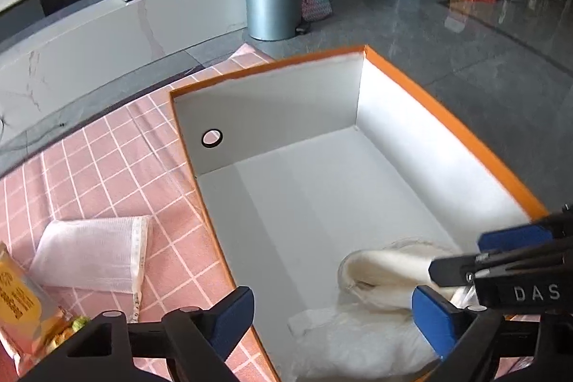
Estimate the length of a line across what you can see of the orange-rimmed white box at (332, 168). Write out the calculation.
Actual span ≈ 24.2 cm
Edges: (217, 242), (438, 102)
Span in the image = √((438 - 217)² + (242 - 102)²) = 262 px
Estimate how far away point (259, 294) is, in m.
0.29
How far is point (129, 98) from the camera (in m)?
1.16
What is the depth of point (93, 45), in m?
1.04
